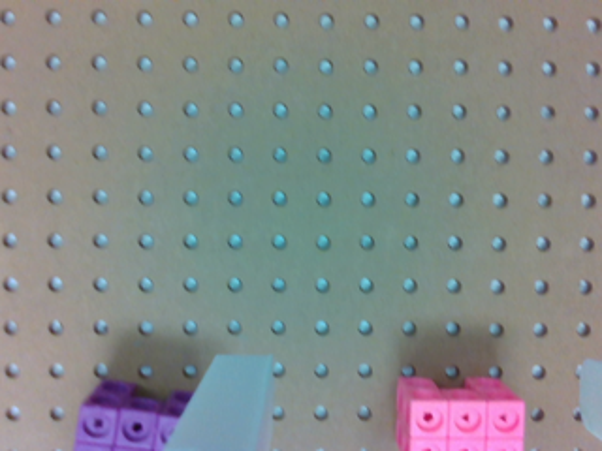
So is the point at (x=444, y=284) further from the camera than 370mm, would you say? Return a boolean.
False

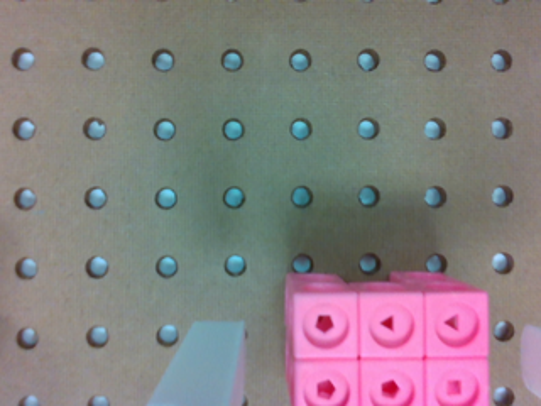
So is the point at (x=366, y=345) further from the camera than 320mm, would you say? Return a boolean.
False

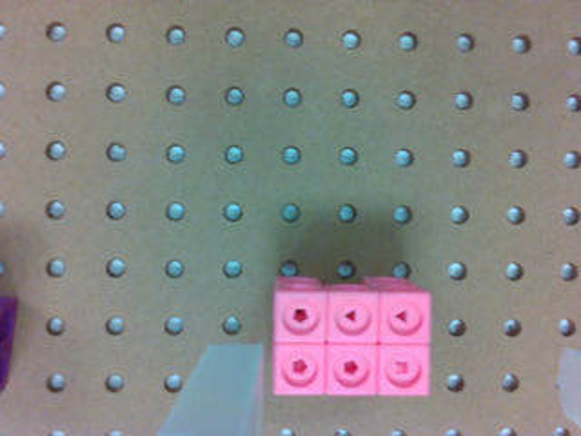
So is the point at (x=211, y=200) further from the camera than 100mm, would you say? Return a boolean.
True

